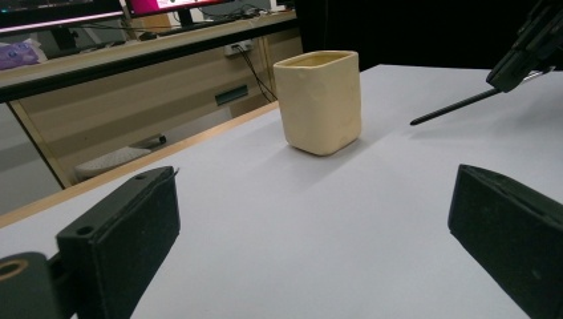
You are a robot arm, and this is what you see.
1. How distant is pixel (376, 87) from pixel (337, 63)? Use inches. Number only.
11.2
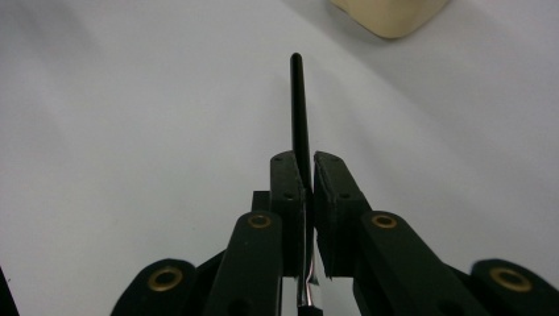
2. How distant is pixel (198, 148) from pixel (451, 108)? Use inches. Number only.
6.5
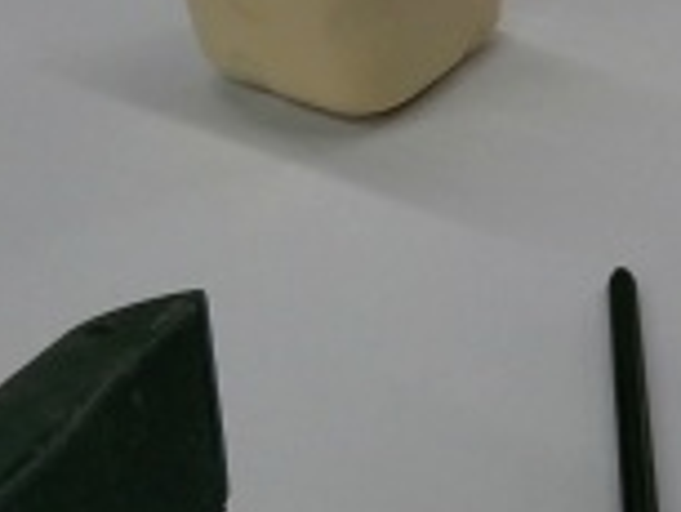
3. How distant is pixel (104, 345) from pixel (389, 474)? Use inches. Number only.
5.0
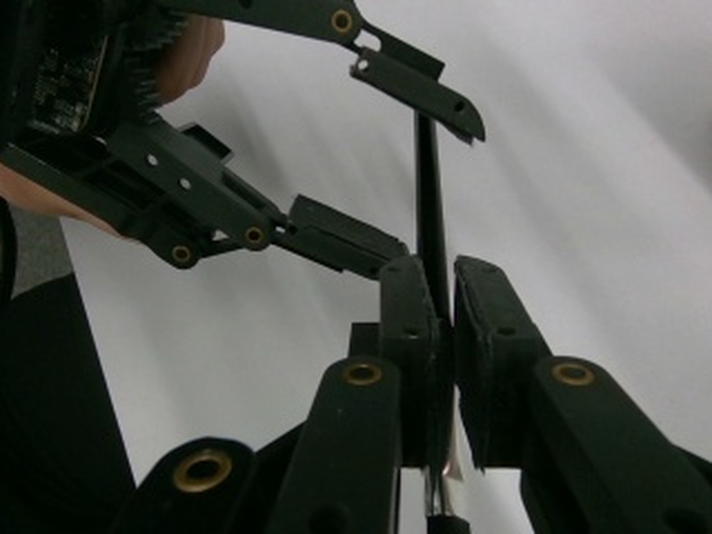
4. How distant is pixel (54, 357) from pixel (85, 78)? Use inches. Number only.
10.9
